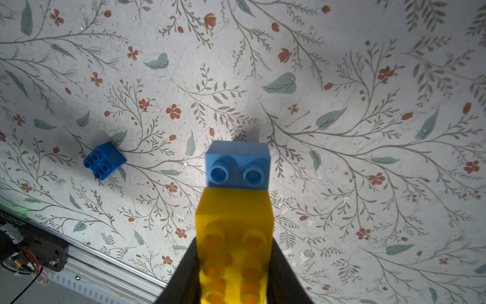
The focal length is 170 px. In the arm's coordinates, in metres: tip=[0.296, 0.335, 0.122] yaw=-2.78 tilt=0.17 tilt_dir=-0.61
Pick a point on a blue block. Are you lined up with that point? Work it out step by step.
Blue block: at (237, 160)
Where the gripper would land: (236, 246)
Error right in the image ≈ -0.001 m
Error up in the image ≈ 0.046 m
Image right, in the arm's axes = (cos(yaw), sin(yaw)) = (cos(-2.78), sin(-2.78)) = (-0.935, -0.354)
Image up, in the arm's axes = (-sin(yaw), cos(yaw)) = (0.354, -0.935)
Move = error right × image right + error up × image up = -0.001 × (-0.935, -0.354) + 0.046 × (0.354, -0.935) = (0.017, -0.043) m
New position = tip + move = (0.296, 0.335) + (0.017, -0.043) = (0.313, 0.292) m
Distance to move = √(0.017² + (-0.043)²) = 0.046 m
Lined up (within 0.02 m)? 0.046 ≥ 0.02, so no
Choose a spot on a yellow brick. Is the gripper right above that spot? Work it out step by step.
Yellow brick: at (233, 213)
Where the gripper would land: (236, 246)
Error right in the image ≈ 0.000 m
Error up in the image ≈ 0.032 m
Image right, in the arm's axes = (cos(yaw), sin(yaw)) = (cos(-2.78), sin(-2.78)) = (-0.935, -0.354)
Image up, in the arm's axes = (-sin(yaw), cos(yaw)) = (0.354, -0.935)
Move = error right × image right + error up × image up = 0.000 × (-0.935, -0.354) + 0.032 × (0.354, -0.935) = (0.011, -0.030) m
New position = tip + move = (0.296, 0.335) + (0.011, -0.030) = (0.307, 0.305) m
Distance to move = √(0.011² + (-0.030)²) = 0.032 m
Lined up (within 0.02 m)? 0.032 ≥ 0.02, so no
